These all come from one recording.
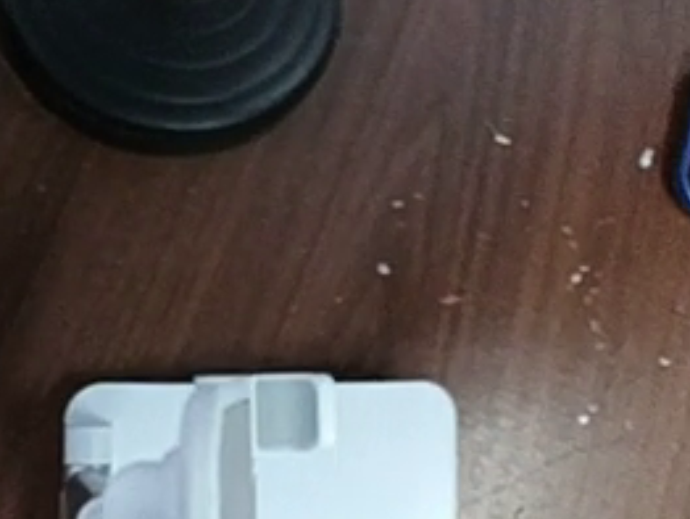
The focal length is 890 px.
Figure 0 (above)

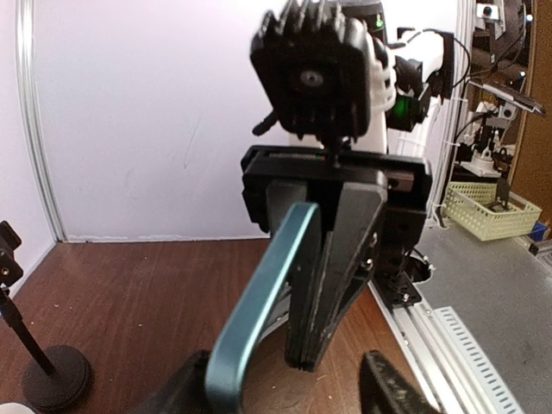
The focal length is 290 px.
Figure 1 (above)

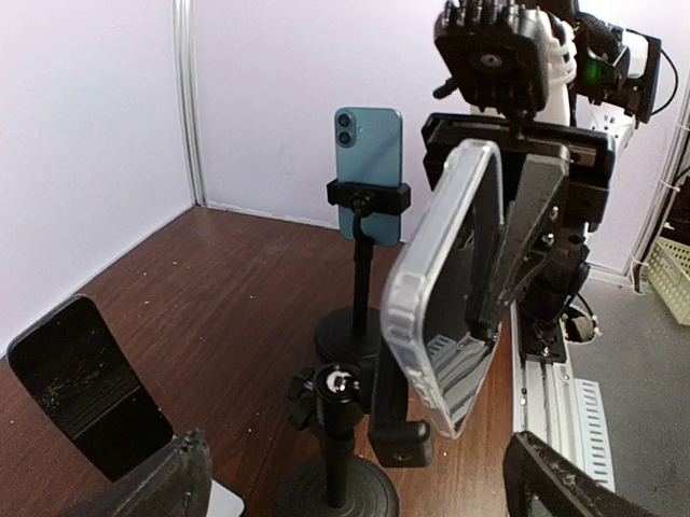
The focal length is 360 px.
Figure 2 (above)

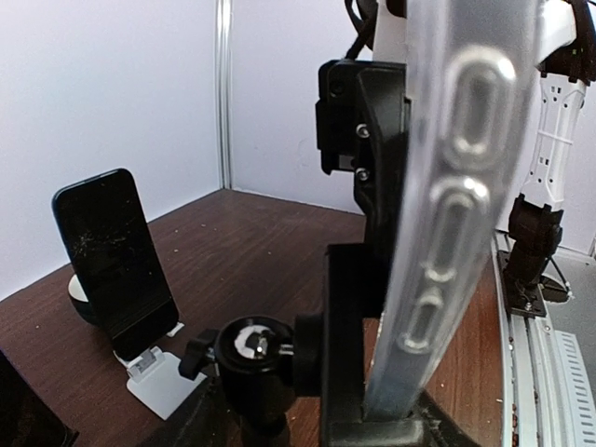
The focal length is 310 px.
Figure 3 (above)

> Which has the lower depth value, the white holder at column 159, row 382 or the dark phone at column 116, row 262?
The dark phone.
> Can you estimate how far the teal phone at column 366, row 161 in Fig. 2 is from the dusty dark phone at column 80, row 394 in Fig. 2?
31.9 cm.
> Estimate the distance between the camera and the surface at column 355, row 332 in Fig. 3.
7.5 cm.
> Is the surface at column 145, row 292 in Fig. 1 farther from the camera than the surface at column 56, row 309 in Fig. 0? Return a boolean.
True
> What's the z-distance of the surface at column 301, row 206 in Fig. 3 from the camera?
74.7 cm.
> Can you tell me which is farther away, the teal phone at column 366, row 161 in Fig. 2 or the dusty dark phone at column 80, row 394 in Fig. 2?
The teal phone.
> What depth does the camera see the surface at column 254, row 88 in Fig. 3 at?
77.8 cm.
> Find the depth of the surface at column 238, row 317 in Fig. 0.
25.7 cm.
